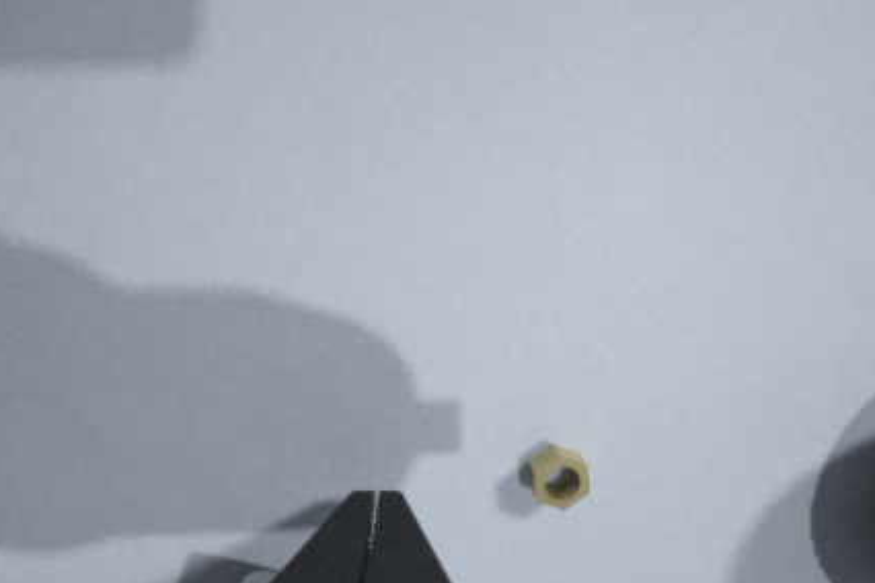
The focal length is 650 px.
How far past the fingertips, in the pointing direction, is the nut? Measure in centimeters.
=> 0.7 centimetres
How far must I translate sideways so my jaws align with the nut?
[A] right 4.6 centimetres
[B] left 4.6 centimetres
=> A
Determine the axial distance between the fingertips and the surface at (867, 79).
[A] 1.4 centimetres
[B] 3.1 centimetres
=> A
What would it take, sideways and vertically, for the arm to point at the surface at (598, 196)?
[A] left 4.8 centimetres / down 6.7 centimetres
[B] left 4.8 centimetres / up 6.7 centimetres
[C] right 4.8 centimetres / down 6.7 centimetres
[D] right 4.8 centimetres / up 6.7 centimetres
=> D
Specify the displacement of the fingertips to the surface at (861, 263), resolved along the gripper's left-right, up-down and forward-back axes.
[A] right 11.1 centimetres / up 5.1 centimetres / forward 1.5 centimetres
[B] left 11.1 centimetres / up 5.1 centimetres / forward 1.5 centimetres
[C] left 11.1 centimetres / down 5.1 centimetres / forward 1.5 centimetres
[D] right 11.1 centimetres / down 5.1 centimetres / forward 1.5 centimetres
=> A
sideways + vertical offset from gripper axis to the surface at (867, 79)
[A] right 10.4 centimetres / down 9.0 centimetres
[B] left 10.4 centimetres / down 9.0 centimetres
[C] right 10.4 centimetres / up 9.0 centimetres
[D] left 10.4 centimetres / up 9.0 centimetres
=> C
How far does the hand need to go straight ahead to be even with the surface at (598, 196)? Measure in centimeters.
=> 1.0 centimetres
